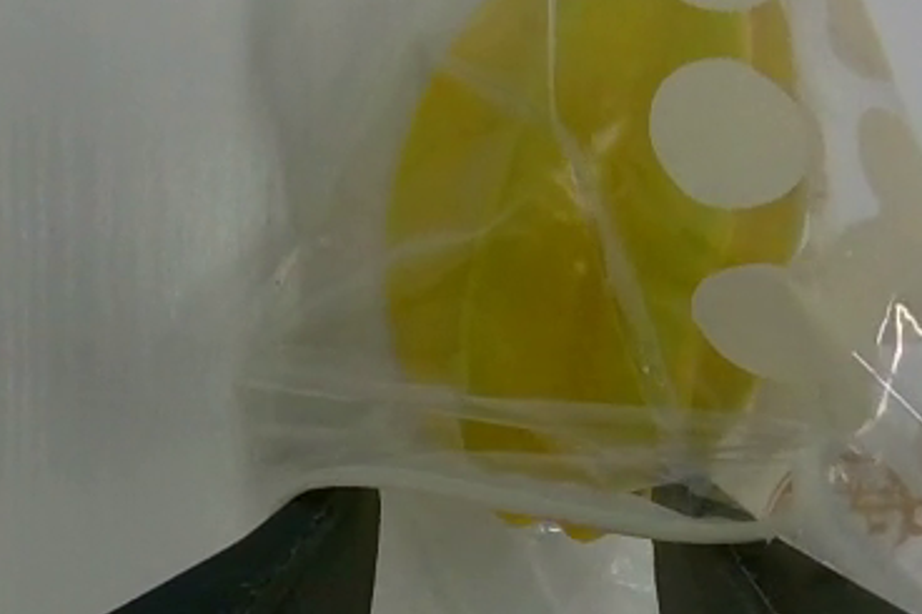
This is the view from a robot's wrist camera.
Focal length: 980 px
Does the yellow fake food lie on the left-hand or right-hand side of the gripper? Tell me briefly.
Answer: Right, that's it.
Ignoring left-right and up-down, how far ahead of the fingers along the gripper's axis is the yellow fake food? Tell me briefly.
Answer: Something like 2.8 centimetres.
